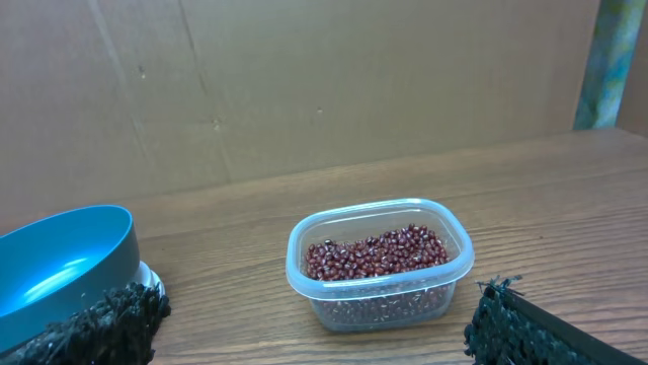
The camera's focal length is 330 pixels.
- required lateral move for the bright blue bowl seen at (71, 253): Left
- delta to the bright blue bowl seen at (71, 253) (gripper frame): 29.0 cm to the left; 16.1 cm down; 23.3 cm forward
